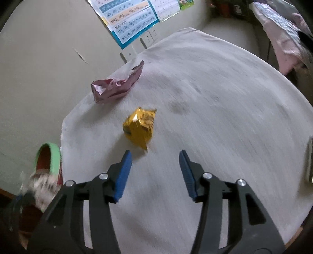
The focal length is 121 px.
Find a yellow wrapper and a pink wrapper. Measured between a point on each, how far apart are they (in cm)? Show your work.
Yellow wrapper: at (140, 127), depth ≈ 14.8 cm
Pink wrapper: at (115, 88), depth ≈ 21.5 cm
Gap in the image plane ≈ 9.2 cm
Depth gap = 21.5 − 14.8 = 6.7 cm
Straight-line distance = √(gap in the image plane² + depth gap²) = √(9.2² + 6.7²) = 11.4 cm
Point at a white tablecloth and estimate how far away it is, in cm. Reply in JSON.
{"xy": [225, 117], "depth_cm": 14.6}
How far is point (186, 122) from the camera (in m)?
0.17
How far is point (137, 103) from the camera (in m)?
0.22
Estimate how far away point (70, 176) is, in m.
0.20
